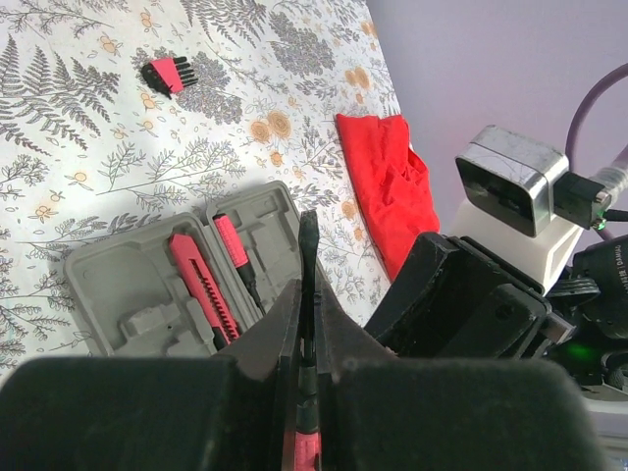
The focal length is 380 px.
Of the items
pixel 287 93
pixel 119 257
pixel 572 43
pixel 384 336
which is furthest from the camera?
pixel 572 43

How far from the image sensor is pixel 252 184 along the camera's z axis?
45.1 cm

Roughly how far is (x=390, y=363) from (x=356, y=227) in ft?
1.802

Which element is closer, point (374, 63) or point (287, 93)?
point (287, 93)

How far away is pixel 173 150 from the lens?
38.5 cm

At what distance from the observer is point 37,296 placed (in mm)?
275

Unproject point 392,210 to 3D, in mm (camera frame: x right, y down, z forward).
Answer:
(122, -48, 612)

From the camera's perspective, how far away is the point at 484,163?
16.8 centimetres

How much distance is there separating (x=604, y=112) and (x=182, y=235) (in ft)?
2.279

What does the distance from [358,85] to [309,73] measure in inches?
5.33

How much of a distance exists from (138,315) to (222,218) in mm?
121

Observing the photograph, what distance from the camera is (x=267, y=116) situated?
0.498 metres

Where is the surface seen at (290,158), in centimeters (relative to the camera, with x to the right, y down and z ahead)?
(-3.4, -10.9, 51.0)

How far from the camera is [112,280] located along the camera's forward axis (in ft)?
1.018

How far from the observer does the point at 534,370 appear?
0.033 m

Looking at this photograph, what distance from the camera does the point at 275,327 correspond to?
0.314 feet

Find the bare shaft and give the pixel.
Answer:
(309, 260)

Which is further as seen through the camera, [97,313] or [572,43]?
[572,43]
